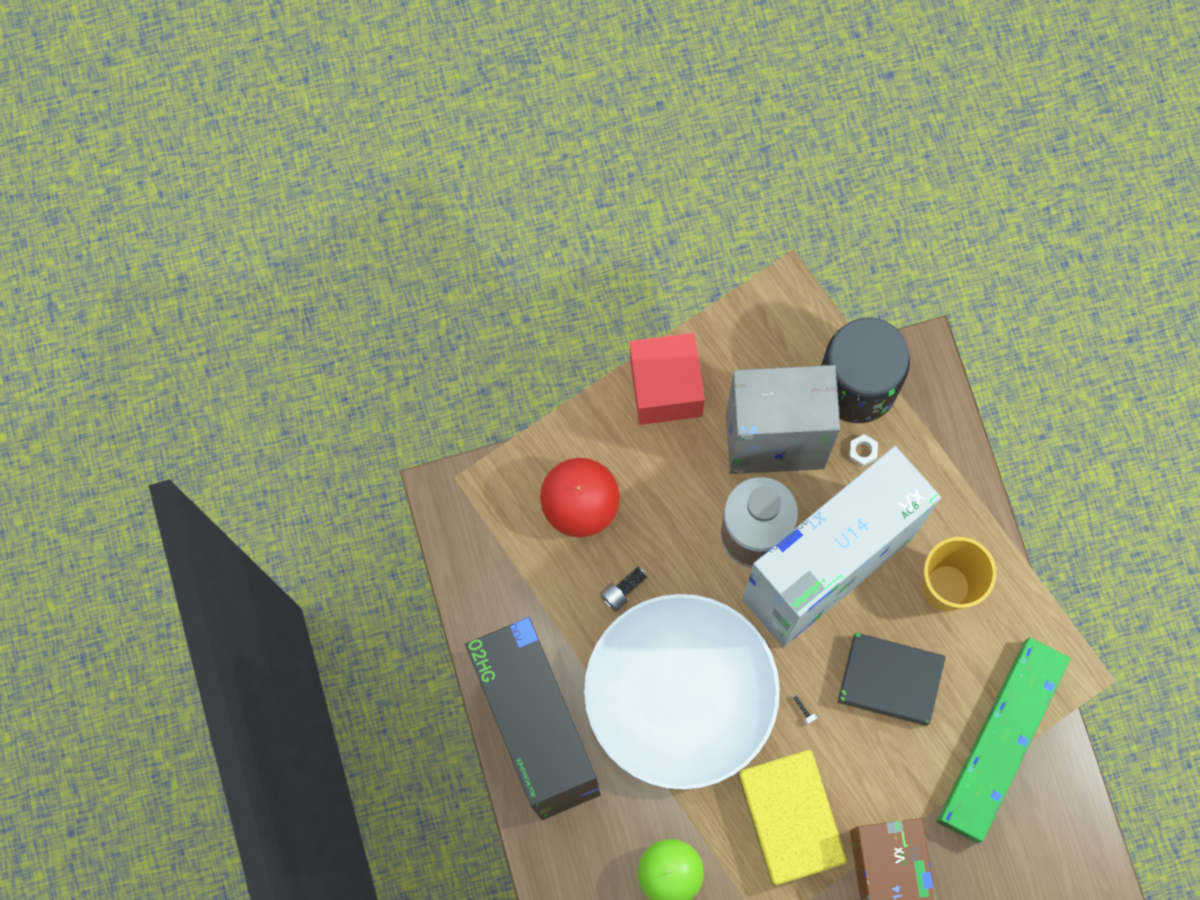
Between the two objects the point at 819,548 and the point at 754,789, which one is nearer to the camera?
the point at 819,548

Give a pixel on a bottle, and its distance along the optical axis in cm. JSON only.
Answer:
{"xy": [757, 519], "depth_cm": 192.1}

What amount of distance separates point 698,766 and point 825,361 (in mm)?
399

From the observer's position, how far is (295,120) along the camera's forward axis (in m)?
2.82

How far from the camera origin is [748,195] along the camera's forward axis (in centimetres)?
278.9

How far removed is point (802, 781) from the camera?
1.98 metres

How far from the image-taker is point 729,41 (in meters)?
2.84

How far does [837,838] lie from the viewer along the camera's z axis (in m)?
1.97

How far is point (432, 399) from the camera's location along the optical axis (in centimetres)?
273.5

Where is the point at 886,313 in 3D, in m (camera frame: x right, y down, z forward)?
(0.369, -0.176, 2.750)

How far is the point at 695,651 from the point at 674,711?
0.06 metres

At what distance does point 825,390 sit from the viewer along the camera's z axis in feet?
6.31

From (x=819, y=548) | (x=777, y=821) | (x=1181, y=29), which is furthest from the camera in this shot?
(x=1181, y=29)

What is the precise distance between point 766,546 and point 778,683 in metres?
0.14

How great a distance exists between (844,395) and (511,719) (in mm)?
457

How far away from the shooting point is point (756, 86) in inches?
111.12

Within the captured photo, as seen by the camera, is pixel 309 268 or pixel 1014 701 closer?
pixel 1014 701

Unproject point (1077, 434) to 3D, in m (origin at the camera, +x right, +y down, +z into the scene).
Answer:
(0.606, -0.020, 2.711)
